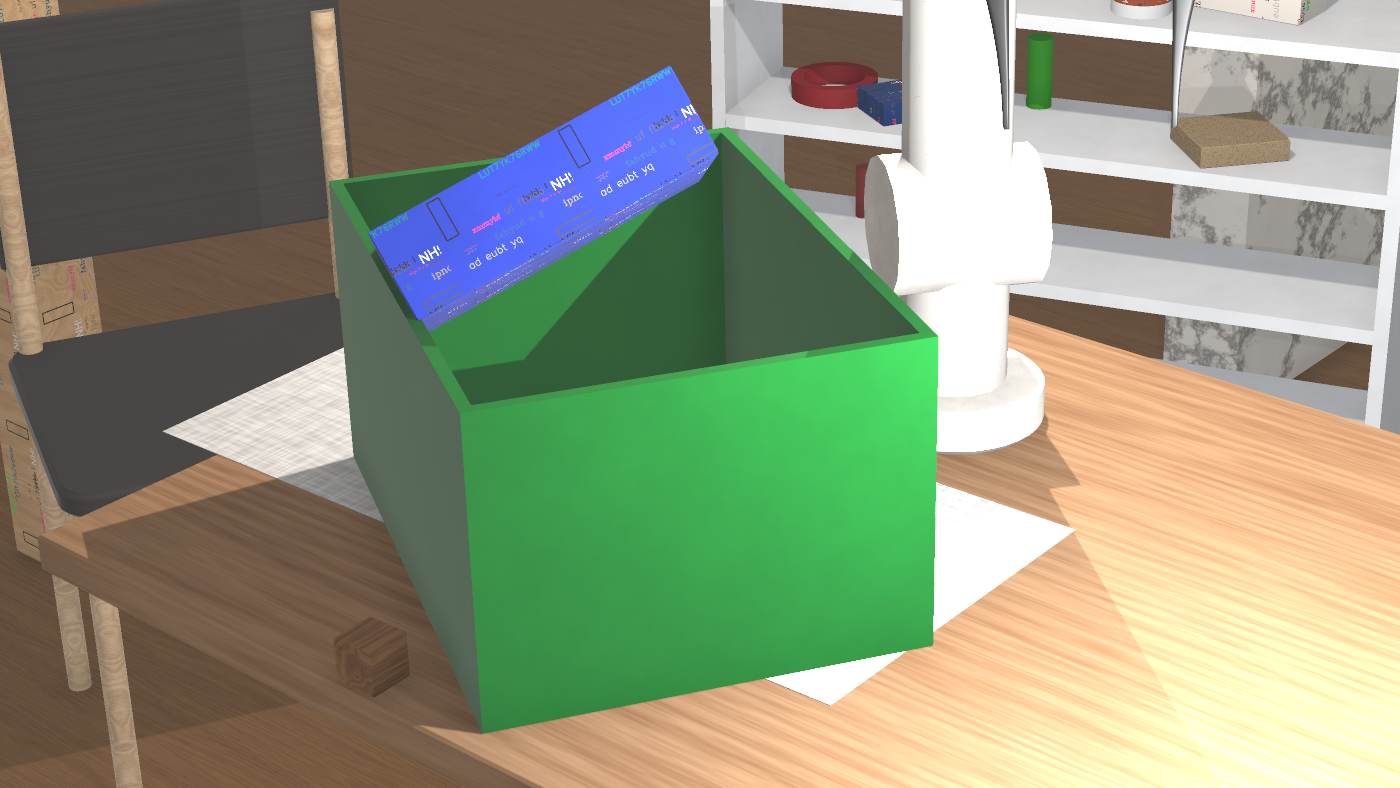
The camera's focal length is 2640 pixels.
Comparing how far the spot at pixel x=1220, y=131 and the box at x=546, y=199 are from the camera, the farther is the spot at pixel x=1220, y=131.
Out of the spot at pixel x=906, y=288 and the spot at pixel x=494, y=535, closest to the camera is the spot at pixel x=494, y=535.
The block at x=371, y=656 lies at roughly 1.7 m from the camera.
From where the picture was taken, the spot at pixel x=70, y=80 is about 3.0 m away.
